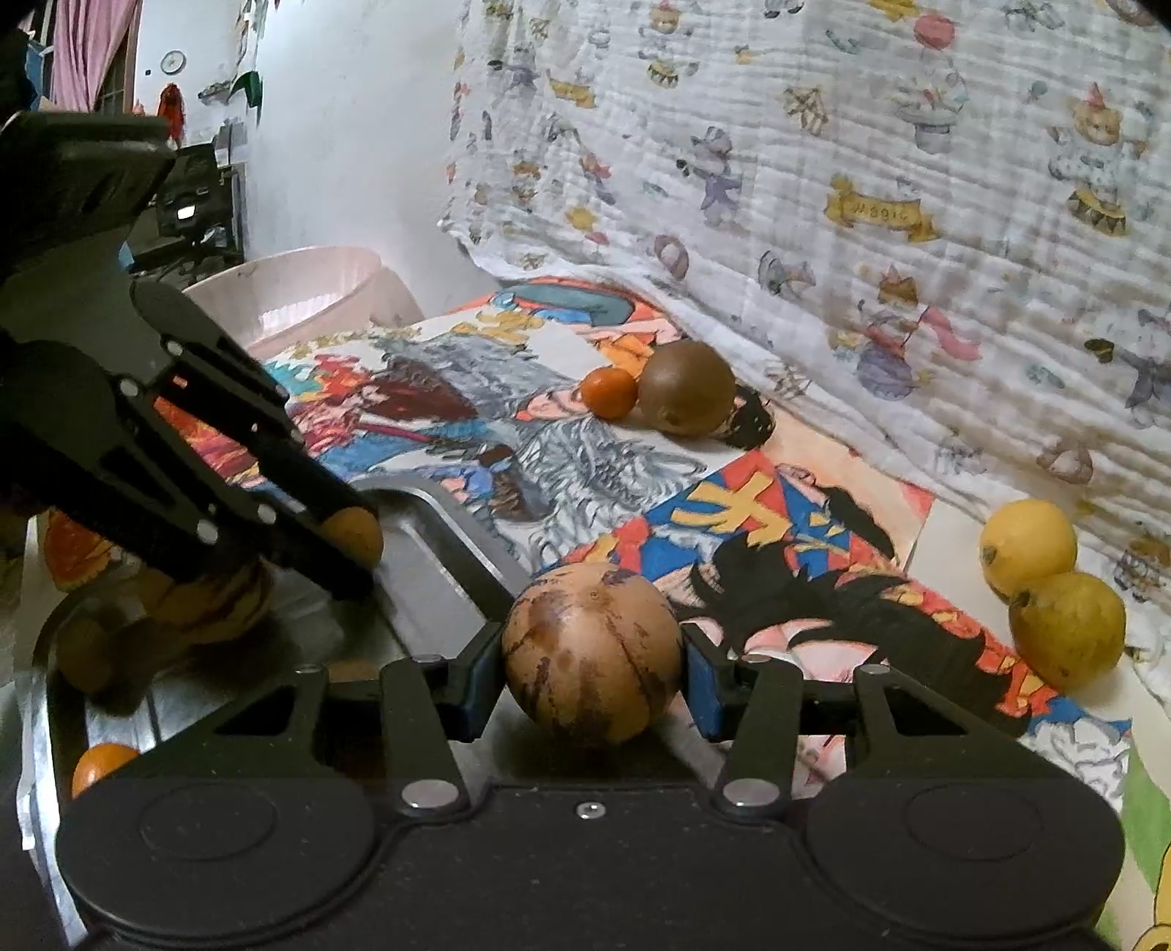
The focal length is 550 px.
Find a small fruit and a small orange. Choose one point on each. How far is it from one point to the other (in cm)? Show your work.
Small fruit: at (1051, 628), depth ≈ 17.5 cm
Small orange: at (607, 388), depth ≈ 31.2 cm
Gap in the image plane ≈ 23.1 cm
Depth gap = 31.2 - 17.5 = 13.7 cm
Straight-line distance = √(gap in the image plane² + depth gap²) = √(23.1² + 13.7²) = 26.9 cm
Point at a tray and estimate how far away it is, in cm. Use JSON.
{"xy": [445, 579], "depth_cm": 21.2}
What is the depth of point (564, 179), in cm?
45.7
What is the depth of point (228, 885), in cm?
3.4
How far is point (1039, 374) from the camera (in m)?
0.219
